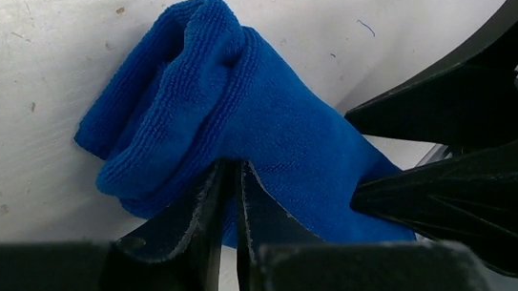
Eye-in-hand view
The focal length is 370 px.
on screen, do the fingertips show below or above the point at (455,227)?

Above

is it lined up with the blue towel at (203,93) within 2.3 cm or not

No

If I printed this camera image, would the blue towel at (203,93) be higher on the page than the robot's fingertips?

Yes

